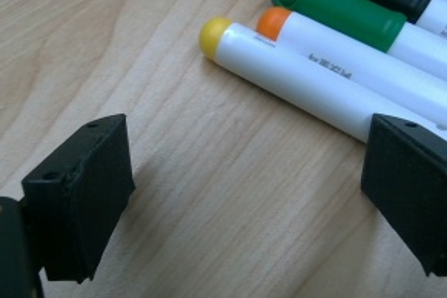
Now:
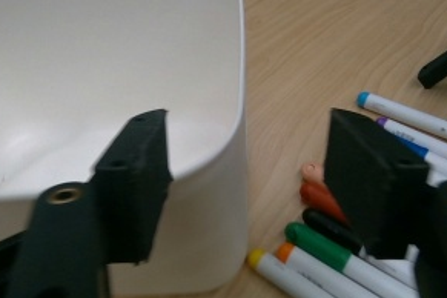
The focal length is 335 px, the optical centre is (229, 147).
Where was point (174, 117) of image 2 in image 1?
out of view
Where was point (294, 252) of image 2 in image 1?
[291, 21]
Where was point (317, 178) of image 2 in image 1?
out of view
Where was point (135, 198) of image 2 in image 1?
on the gripper
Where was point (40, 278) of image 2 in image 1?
on the gripper
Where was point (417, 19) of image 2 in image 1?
out of view
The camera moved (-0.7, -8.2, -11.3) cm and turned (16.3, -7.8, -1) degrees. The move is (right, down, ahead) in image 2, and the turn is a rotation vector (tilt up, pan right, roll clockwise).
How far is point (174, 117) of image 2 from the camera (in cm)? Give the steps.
Match in image 1: out of view, so can't triangulate
Depth ~ 32.8 cm
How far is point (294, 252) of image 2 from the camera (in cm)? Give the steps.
Match in image 1: (291, 21)
Lens distortion: small
With the camera's turn undone = (291, 21) rotated by (-16.3, 7.8, 1) degrees = (336, 121)
Shift in y = 121 - 252 = -131 px
Pixels from centre = 121 - 147 = -26 px
Depth = (focal length * move down - pixels from centre * move ahead) / shift = (335 * (-8.2) - (-26) * (-11.3)) / (-131) = (-2747 - 293.8) / (-131) = -3040.8 / (-131) = 23.2 cm
